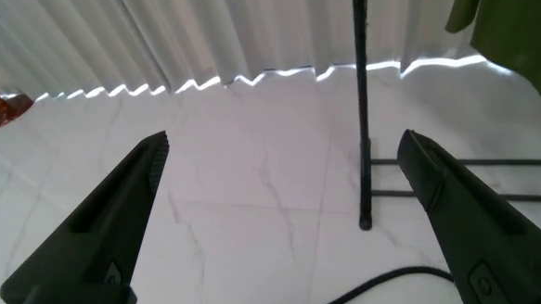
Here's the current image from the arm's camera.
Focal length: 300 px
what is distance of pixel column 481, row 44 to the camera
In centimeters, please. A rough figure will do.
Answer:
77
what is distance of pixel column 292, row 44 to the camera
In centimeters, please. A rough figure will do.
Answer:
159
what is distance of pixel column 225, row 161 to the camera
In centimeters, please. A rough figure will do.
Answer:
137
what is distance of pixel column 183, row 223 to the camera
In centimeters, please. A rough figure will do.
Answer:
119
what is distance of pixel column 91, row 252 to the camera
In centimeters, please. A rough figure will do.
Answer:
13
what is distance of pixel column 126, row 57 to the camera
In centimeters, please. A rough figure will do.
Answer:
180
